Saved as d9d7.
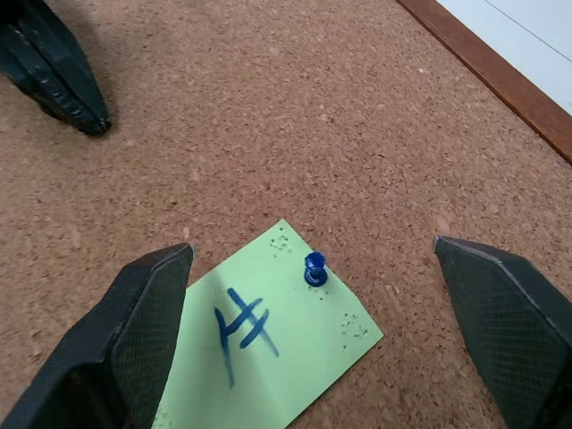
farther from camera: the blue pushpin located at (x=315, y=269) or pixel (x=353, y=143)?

pixel (x=353, y=143)

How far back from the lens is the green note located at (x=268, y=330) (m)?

0.109 m

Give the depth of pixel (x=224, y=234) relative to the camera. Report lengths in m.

0.127 m

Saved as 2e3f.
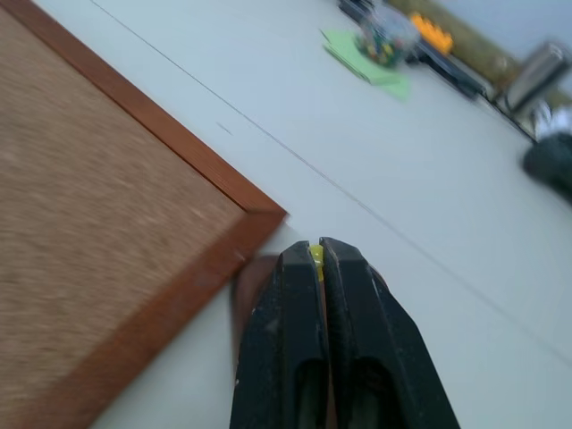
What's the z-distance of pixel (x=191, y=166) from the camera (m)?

0.196 m

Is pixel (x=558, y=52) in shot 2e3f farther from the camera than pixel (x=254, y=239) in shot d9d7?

yes

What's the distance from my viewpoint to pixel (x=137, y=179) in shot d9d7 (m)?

0.140 m

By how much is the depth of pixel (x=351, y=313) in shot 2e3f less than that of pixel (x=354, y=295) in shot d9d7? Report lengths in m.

0.049 m

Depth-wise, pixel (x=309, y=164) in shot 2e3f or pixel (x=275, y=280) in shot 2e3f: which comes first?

pixel (x=275, y=280) in shot 2e3f

